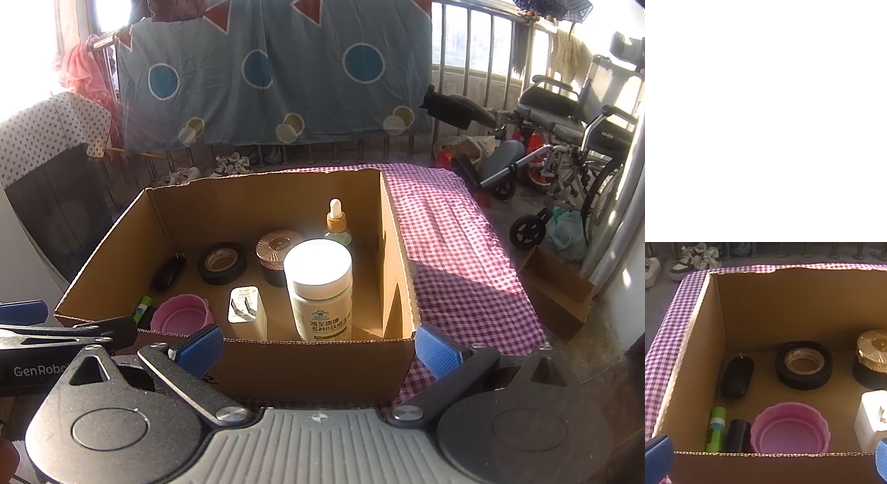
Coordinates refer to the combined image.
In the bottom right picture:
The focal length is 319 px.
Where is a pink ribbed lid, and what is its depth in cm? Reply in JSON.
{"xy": [790, 430], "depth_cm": 28.4}
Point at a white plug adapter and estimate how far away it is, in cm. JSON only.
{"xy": [875, 420], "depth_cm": 24.2}
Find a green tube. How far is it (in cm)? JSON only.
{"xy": [716, 434], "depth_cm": 27.3}
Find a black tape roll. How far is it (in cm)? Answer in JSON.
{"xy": [804, 364], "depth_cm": 34.5}
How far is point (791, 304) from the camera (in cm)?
33.0
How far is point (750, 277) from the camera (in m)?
0.31
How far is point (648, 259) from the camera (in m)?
1.41
